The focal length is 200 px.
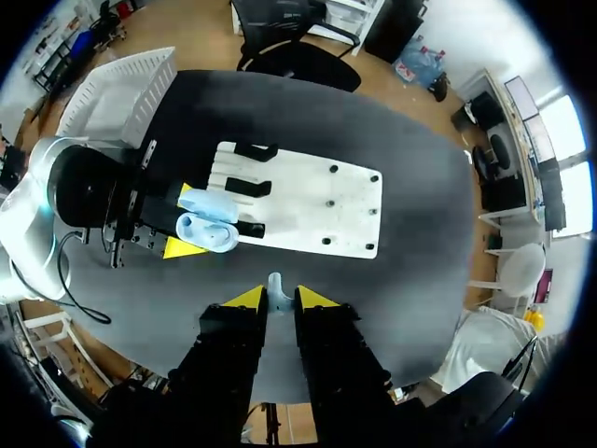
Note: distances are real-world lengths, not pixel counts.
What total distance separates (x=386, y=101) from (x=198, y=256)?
5.543 feet

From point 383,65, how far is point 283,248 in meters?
2.092

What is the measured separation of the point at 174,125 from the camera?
308mm

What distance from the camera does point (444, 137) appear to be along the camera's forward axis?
1.275ft

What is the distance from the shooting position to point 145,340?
0.253 metres

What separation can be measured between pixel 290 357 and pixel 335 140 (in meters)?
0.401

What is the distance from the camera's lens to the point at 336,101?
0.351 meters

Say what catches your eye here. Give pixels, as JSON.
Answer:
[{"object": "small white earbud", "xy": [275, 285]}]

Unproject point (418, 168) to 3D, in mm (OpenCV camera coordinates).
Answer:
(289, -109, 358)

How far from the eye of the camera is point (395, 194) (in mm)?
341

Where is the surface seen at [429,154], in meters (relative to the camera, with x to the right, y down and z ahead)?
(0.343, -0.153, 0.369)

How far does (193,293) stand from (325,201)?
0.264m

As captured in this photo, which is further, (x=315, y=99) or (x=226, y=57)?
(x=226, y=57)

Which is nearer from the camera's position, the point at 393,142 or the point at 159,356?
the point at 159,356

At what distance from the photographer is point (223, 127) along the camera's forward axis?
0.318 m

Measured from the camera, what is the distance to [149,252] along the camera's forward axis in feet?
0.907

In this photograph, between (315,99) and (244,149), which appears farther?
(315,99)

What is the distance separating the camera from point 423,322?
32.2 cm
